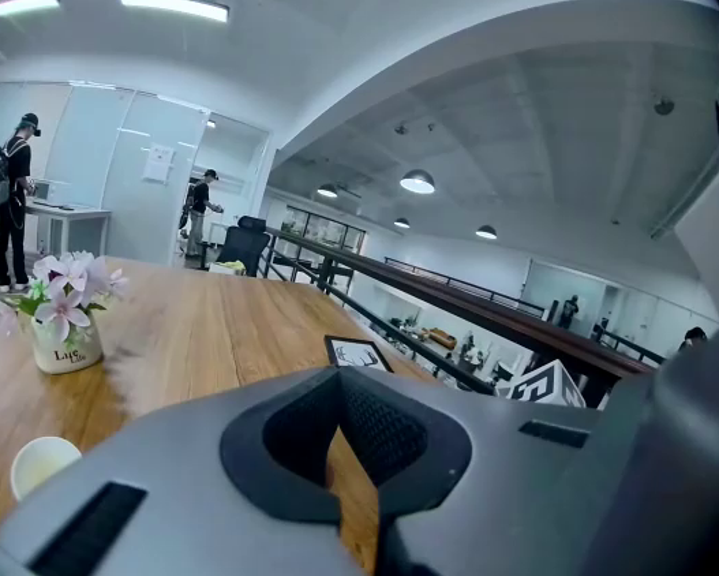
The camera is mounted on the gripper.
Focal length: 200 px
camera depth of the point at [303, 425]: 0.08 m
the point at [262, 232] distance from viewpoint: 2.25 m
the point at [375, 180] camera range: 5.58 m
